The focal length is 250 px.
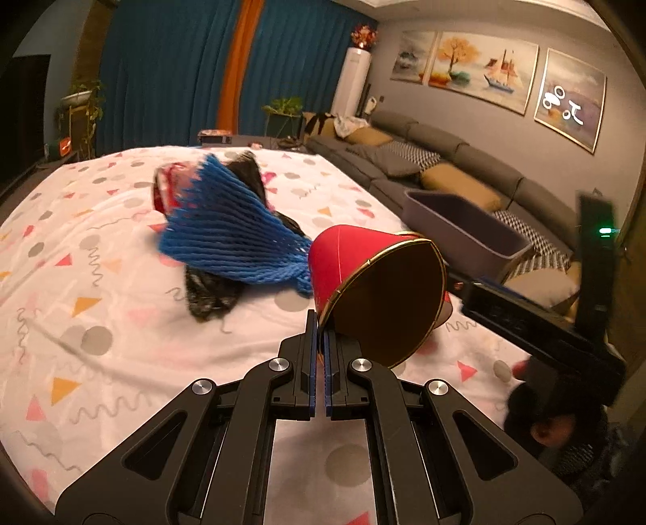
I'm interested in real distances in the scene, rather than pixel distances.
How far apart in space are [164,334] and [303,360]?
130 mm

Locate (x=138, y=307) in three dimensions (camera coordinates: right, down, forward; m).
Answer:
(-0.150, 0.042, 0.159)

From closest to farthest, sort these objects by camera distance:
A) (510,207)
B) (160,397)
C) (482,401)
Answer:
(160,397)
(482,401)
(510,207)

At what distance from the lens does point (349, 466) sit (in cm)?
11.0

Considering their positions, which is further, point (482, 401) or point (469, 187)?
point (469, 187)

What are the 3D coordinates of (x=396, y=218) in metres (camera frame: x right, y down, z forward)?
(0.141, -0.071, 0.434)

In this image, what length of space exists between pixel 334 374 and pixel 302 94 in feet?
11.513

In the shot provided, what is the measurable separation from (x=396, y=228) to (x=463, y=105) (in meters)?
2.301

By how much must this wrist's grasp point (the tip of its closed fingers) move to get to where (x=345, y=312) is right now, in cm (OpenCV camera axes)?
(1.7, 0.1, 2.5)

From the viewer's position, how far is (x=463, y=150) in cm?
169.3

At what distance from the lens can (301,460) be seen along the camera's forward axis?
109mm

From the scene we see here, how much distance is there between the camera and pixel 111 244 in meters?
0.201

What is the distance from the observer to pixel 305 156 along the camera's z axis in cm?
63.3

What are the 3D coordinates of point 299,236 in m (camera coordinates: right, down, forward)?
(-0.021, -0.021, 0.249)

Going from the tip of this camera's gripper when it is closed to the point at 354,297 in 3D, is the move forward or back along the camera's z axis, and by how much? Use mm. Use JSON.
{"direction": "forward", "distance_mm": 32}

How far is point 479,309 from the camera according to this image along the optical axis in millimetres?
112

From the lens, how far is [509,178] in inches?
53.36

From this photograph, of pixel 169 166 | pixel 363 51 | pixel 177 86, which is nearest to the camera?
pixel 169 166

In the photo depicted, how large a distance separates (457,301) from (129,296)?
0.357 m

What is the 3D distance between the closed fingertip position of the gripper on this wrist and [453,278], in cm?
9.7

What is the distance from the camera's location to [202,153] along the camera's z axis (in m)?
0.488

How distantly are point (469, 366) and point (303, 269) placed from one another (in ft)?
0.631

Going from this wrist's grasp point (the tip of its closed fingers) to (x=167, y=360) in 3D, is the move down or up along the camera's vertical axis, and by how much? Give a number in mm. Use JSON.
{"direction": "down", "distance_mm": 37}

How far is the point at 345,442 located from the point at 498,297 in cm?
12.7

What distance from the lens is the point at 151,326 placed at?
0.152m

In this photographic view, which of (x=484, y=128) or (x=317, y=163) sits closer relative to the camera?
(x=317, y=163)

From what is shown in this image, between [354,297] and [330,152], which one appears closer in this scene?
[354,297]
